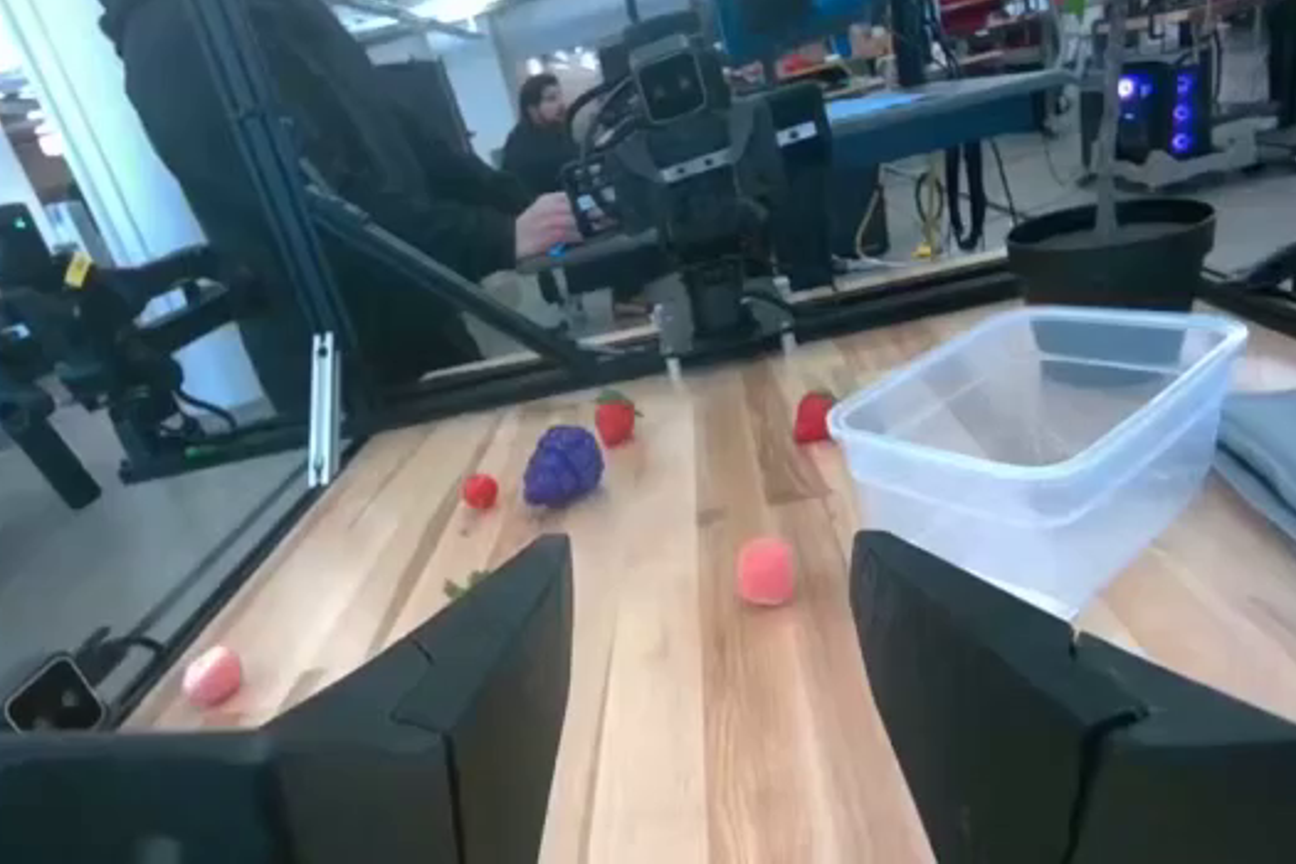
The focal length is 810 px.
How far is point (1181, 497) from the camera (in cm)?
37.2
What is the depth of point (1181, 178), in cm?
381.6
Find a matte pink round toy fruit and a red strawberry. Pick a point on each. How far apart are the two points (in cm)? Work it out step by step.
Matte pink round toy fruit: at (768, 554), depth ≈ 39.5 cm
Red strawberry: at (615, 408), depth ≈ 62.4 cm
Difference in the image plane ≈ 11.2 cm
Depth difference = 62.4 − 39.5 = 22.9 cm
Distance = √(difference in the image plane² + depth difference²) = √(11.2² + 22.9²) = 25.5 cm
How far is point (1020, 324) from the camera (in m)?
0.43
